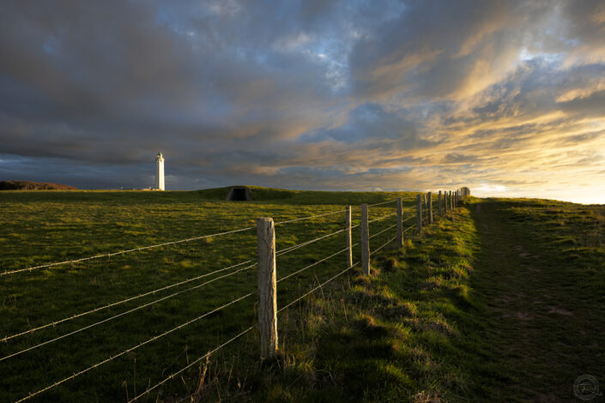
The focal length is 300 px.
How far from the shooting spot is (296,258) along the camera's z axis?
11961 millimetres

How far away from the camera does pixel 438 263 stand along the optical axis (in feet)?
33.6

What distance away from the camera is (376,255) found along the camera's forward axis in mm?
11938

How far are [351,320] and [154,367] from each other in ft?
11.4

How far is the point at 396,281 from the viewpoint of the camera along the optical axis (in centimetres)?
838

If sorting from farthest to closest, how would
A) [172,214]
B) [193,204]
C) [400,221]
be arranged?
[193,204]
[172,214]
[400,221]

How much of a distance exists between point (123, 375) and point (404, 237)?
13.2 m

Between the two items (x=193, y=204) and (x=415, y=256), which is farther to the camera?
(x=193, y=204)

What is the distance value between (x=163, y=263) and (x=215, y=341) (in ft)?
22.0

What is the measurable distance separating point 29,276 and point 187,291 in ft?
19.0

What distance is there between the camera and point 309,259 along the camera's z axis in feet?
38.5

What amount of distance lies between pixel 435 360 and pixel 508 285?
17.8 feet

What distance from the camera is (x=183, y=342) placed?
19.1ft

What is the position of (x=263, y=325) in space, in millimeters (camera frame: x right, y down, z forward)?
(-583, 1872, 4594)

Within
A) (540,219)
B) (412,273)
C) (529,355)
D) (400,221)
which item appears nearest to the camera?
(529,355)

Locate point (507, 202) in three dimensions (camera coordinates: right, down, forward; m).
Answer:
(25.74, 0.16, 38.19)

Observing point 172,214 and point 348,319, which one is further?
point 172,214

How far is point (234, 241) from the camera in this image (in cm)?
1528

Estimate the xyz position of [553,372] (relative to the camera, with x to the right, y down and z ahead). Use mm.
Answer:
(3796, 2594, 4609)

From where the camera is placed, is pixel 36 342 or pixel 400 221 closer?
pixel 36 342

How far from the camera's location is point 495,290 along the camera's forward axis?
8.28 meters

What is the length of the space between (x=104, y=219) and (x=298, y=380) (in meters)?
23.4

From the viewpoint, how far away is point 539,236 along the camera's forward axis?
1493 cm
